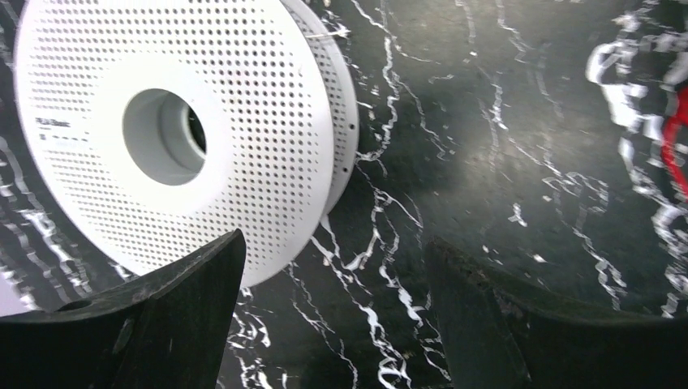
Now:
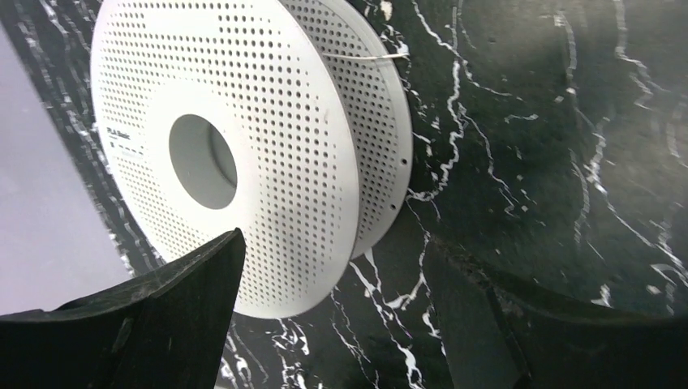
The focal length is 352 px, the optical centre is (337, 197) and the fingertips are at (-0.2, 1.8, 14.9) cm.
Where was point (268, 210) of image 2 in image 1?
[243, 179]
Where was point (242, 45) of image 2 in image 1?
[213, 13]
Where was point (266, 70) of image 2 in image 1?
[240, 35]
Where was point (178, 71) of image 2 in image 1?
[139, 45]
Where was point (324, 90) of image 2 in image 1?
[299, 48]
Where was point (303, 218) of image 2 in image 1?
[276, 186]
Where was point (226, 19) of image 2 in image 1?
out of view
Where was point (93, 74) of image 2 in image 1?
[20, 59]
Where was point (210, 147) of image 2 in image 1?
[158, 126]
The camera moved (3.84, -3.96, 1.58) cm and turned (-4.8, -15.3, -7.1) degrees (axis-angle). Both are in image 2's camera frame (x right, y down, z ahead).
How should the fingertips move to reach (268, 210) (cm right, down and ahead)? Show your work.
In image 1: (243, 179)
Lens distortion: small
Corrected for the turn = (243, 179) rotated by (4.8, 15.3, 7.1) degrees = (343, 145)
Parallax in x = 343 − 268 = 75 px
Pixels from centre = 343 − 337 = 6 px
Depth = (focal length × move right − pixels from centre × move ahead) ÷ parallax = (352 × 3.84 − 6 × 1.58) ÷ 75 = (1351.68 − 9.48) ÷ 75 = 1342.2 ÷ 75 = 17.9 cm
Right of the camera = (x − centre x) × depth ÷ focal length = (268 − 337) × 17.9 ÷ 352 = -3.5 cm
Down from the camera = (y − centre y) × depth ÷ focal length = (210 − 197) × 17.9 ÷ 352 = 0.7 cm
Offset = (right, down, depth) − fingertips = (-3.5, 0.7, 17.9) − (-0.2, 1.8, 14.9) = (-3.3, -1.1, 3.0) cm
Between the fingers? no
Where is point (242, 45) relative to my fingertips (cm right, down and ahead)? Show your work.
In image 1: (213, 13)
Lens distortion: small
Corrected for the turn = (213, 13) rotated by (4.8, 15.3, 7.1) degrees = (333, -25)
Parallax in x = 333 − 242 = 91 px
Pixels from centre = 333 − 337 = -4 px
Depth = (focal length × move right − pixels from centre × move ahead) ÷ parallax = (352 × 3.84 − (-4) × 1.58) ÷ 91 = (1351.68 − (-6.32)) ÷ 91 = 1358 ÷ 91 = 14.9 cm
Right of the camera = (x − centre x) × depth ÷ focal length = (242 − 337) × 14.9 ÷ 352 = -4.0 cm
Down from the camera = (y − centre y) × depth ÷ focal length = (45 − 197) × 14.9 ÷ 352 = -6.4 cm
Offset = (right, down, depth) − fingertips = (-4.0, -6.4, 14.9) − (-0.2, 1.8, 14.9) = (-3.8, -8.2, 0.0) cm
Between the fingers? no
